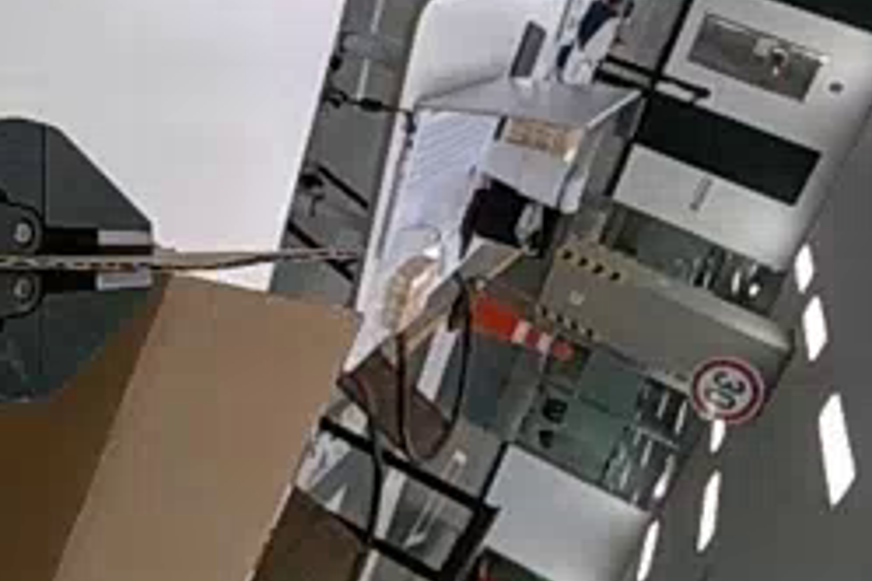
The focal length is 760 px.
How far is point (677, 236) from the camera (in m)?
10.62
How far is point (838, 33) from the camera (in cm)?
920.2
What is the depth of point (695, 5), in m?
9.74
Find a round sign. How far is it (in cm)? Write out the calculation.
Pixel: (726, 386)
Edges: (691, 390), (765, 390)
Size in pixels = 765 - 691 = 74 px
True size ≈ 44.6 cm
Depth = focal length × true size / size in pixels = 760 × 44.6 / 74 = 458.1 cm
